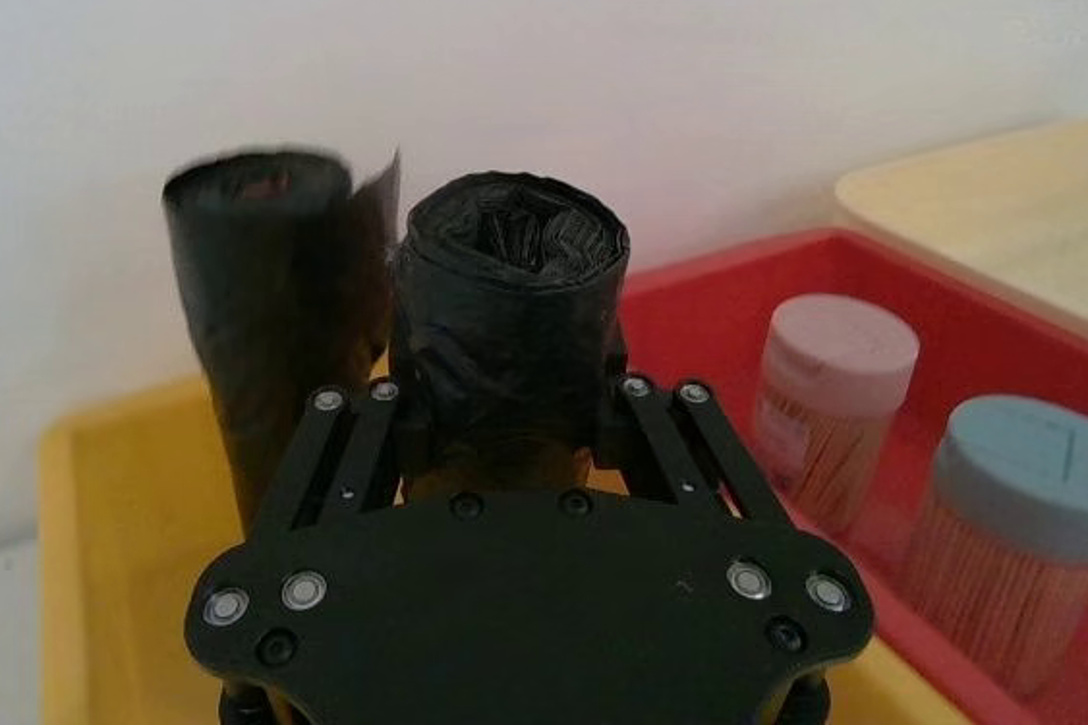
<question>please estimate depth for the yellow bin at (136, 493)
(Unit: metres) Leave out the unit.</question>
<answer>0.295</answer>
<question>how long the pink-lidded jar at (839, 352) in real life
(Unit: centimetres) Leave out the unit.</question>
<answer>8.2</answer>
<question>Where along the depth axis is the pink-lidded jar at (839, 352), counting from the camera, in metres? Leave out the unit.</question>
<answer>0.274</answer>
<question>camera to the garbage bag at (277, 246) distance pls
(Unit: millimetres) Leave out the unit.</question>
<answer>181</answer>
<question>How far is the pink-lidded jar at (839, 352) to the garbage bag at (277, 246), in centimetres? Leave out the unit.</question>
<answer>20.5</answer>
